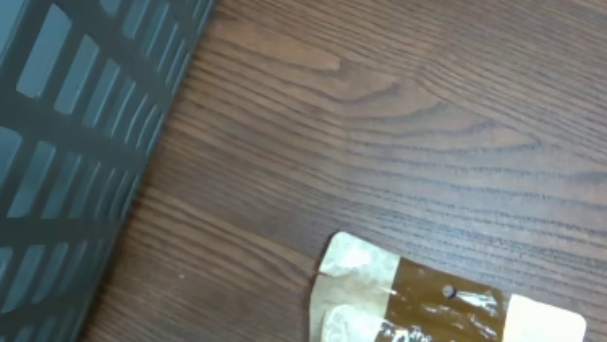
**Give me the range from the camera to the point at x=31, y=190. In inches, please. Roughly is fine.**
7 in

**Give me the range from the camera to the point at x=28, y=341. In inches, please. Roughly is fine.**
9 in

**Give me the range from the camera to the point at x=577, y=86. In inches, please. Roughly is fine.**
13 in

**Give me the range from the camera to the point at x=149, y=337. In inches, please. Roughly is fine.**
13 in

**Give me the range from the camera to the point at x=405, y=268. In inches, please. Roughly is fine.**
13 in

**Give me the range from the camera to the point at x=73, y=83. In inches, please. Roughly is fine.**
7 in

